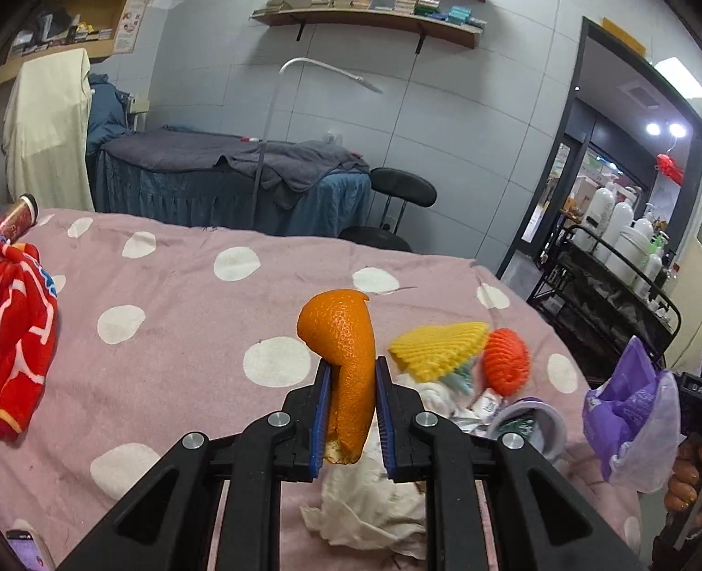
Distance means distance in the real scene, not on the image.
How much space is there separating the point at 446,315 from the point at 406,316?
0.062m

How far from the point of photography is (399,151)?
1264 millimetres

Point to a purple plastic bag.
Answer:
(630, 414)

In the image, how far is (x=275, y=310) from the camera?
0.338m

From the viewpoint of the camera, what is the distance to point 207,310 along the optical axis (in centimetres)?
31.6

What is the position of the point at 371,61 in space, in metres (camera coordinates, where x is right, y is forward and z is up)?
(0.095, 1.091, 1.117)

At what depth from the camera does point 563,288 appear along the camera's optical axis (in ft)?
2.303

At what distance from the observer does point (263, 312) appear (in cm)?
33.2

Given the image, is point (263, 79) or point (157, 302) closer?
point (157, 302)

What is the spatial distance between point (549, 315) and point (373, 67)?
1338mm

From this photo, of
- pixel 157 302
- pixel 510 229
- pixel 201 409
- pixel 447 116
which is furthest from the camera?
pixel 510 229

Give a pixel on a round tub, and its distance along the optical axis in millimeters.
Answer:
[535, 423], 224 millimeters

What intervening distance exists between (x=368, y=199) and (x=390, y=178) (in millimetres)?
143

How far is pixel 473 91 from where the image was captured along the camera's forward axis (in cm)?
98.8

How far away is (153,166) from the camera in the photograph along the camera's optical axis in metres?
0.942

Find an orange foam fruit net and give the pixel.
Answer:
(508, 361)

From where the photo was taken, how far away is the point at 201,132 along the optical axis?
1606mm

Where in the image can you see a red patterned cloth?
(16, 335)

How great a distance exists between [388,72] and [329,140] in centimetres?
47.9

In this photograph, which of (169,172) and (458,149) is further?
(458,149)

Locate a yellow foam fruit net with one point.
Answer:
[438, 356]

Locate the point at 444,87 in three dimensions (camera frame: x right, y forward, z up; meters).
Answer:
(0.430, 1.032, 0.922)
